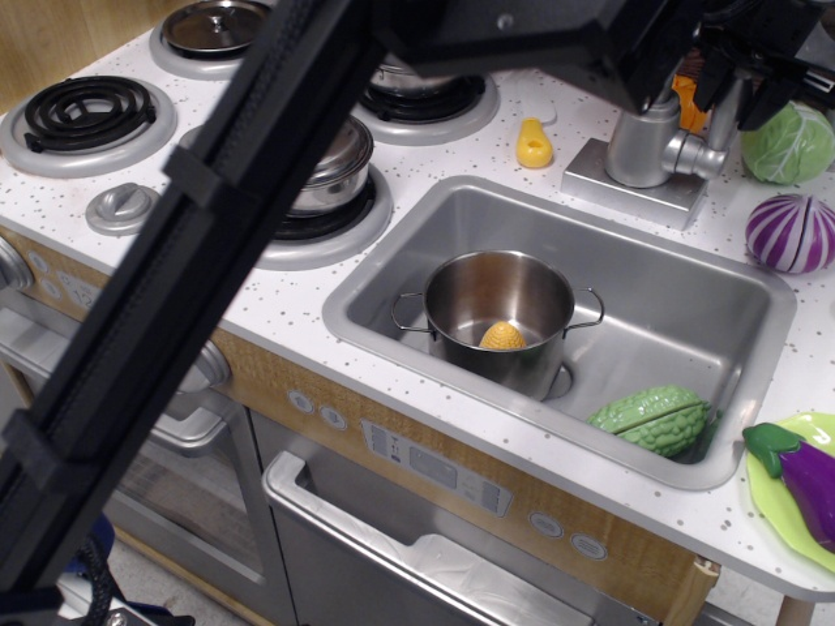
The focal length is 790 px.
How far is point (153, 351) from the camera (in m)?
0.18
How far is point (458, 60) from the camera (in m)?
0.18
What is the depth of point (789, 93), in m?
0.46
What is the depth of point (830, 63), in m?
0.45
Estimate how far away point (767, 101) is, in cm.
47.4
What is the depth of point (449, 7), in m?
0.18
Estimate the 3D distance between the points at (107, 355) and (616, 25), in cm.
13.3
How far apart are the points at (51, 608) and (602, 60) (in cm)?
18.8
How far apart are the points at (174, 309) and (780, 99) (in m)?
0.41
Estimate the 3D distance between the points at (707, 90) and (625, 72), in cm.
34.1
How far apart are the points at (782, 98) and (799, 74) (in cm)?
1.5
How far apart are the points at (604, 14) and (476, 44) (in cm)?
2.8
